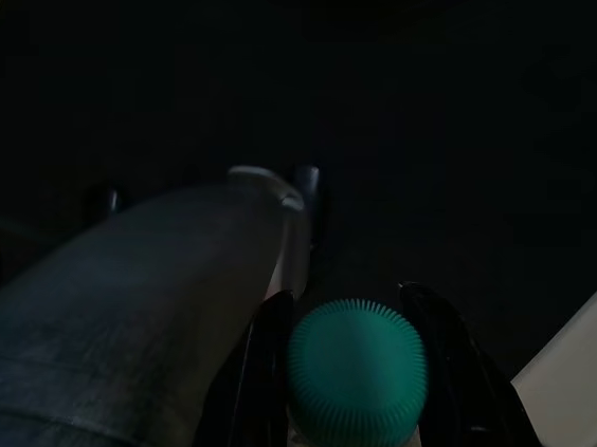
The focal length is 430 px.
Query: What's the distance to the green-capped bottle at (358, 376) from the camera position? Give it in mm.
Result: 76 mm
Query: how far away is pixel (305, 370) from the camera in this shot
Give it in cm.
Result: 7.7 cm
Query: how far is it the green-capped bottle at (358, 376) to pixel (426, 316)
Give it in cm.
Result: 1.9 cm
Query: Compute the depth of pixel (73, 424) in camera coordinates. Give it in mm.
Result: 85 mm
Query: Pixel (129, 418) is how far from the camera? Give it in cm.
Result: 8.9 cm
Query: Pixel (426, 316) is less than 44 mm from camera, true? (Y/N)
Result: N
